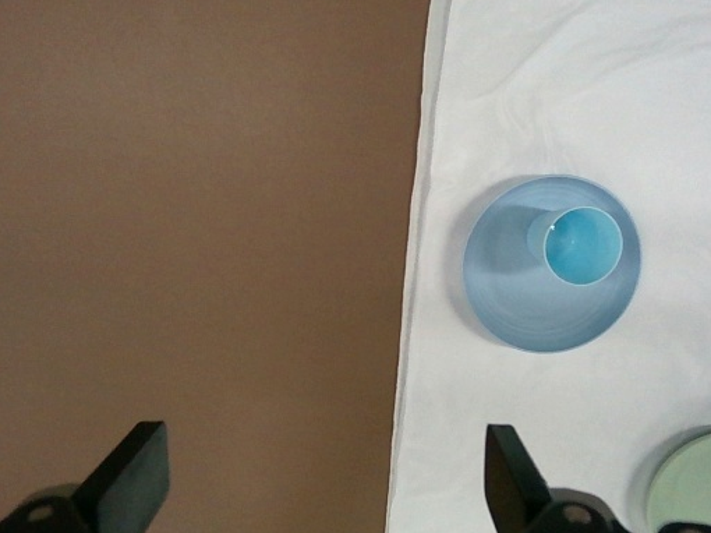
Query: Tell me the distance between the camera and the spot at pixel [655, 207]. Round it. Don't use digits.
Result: fifty-nine centimetres
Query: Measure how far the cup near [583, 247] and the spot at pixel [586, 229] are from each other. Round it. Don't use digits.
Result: two centimetres
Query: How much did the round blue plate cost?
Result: The photo can't tell me that.
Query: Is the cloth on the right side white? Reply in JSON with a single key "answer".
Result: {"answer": "yes"}
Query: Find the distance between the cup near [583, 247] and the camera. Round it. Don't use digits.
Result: fifty-five centimetres
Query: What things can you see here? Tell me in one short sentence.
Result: I can see a blue cup on a blue plate, part of a pale green round item, a white cloth, a brown surface and dark gripper fingers.
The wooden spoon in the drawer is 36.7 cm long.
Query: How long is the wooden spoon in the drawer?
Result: 36.7 cm
